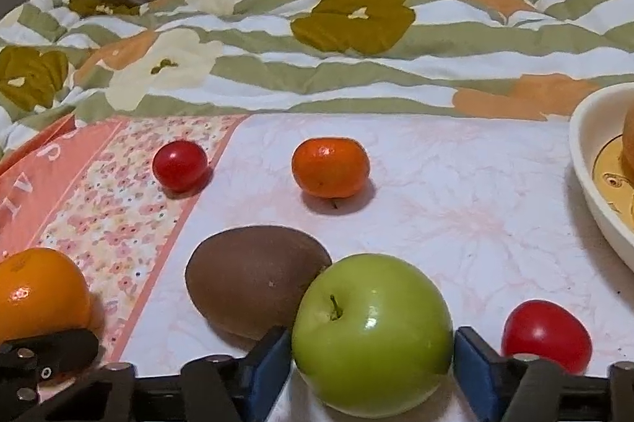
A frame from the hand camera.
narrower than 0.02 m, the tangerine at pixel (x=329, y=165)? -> No.
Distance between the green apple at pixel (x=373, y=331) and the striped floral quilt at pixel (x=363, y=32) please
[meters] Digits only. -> 0.785
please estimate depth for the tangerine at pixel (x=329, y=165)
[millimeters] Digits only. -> 224
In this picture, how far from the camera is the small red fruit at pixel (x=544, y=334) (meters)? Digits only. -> 0.153
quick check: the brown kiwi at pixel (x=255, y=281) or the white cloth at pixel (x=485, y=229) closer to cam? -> brown kiwi
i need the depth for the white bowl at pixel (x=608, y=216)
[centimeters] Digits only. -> 17.4
